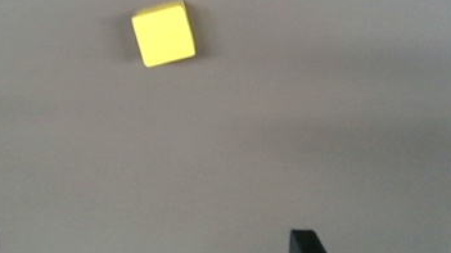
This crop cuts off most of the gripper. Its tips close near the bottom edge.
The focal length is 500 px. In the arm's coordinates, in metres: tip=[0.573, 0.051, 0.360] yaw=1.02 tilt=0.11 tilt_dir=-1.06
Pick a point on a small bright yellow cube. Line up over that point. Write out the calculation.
Small bright yellow cube: pixel (165, 36)
Where the gripper would land: (182, 54)
Offset right in the image ≈ -0.017 m
Offset up in the image ≈ 0.018 m
Image right, in the arm's axes = (cos(yaw), sin(yaw)) = (cos(1.02), sin(1.02)) = (0.523, 0.852)
Image up, in the arm's axes = (-sin(yaw), cos(yaw)) = (-0.852, 0.523)
Move = offset right · image right + offset up · image up = -0.017 · (0.523, 0.852) + 0.018 · (-0.852, 0.523) = (-0.024, -0.005) m
Goal = tip + move = (0.573, 0.051) + (-0.024, -0.005) = (0.549, 0.046) m
Distance to move = √((-0.024)² + (-0.005)²) = 0.025 m
Lined up already (within 0.02 m)? 0.025 ≥ 0.02, so no
